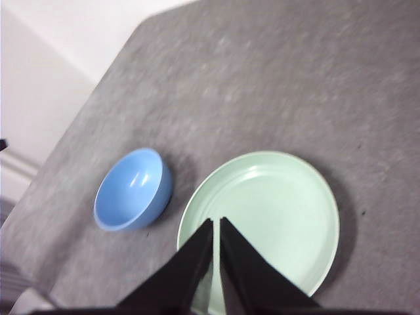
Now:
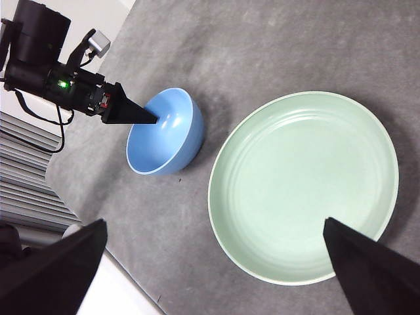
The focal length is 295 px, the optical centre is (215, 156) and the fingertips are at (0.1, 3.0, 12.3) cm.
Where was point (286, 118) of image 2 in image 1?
[244, 174]
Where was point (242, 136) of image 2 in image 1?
[207, 190]
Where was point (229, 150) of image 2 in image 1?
[196, 203]
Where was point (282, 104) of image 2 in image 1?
[240, 162]
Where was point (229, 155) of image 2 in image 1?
[196, 207]
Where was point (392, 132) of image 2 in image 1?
[331, 184]
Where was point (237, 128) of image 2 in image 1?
[202, 184]
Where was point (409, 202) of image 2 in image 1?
[350, 240]
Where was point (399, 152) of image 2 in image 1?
[338, 200]
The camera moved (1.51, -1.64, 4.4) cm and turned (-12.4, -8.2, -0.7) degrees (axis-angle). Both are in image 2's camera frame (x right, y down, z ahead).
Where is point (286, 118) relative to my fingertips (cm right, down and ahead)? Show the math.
Match in image 1: (244, 174)
Lens distortion: small
With the camera's turn undone = (244, 174) rotated by (12.4, 8.2, 0.7) degrees = (288, 110)
Disparity in y = 110 - 118 = -8 px, too small to triangulate
Depth by eye: about 34.5 cm
Right of the camera = (x - centre x) * depth / focal length = (286 - 215) * 34.5 / 295 = 8.3 cm
Down from the camera = (y - centre y) * depth / focal length = (118 - 156) * 34.5 / 295 = -4.4 cm
Offset = (right, down, depth) - fingertips = (8.3, -4.4, 34.5) - (0.1, 3.0, 12.3) = (8.2, -7.4, 22.2) cm
Between the fingers? no
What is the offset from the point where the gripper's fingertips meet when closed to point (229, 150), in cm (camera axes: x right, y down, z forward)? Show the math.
Match in image 1: (196, 203)
Lens distortion: small
With the camera's turn undone = (196, 203) rotated by (12.4, 8.2, 0.7) degrees = (238, 139)
Disparity in y = 139 - 150 = -11 px
Pixels from centre = 139 - 156 = -17 px
Depth = (focal length * move down - pixels from centre * move ahead) / disparity = (295 * (-1.64) - (-17) * 4.4) / (-11) = (-483.8 - (-74.8)) / (-11) = -409 / (-11) = 37.2 cm
Right of the camera = (x - centre x) * depth / focal length = (229 - 215) * 37.2 / 295 = 1.8 cm
Down from the camera = (y - centre y) * depth / focal length = (150 - 156) * 37.2 / 295 = -0.8 cm
Offset = (right, down, depth) - fingertips = (1.8, -0.8, 37.2) - (0.1, 3.0, 12.3) = (1.7, -3.8, 24.9) cm
Between the fingers? no
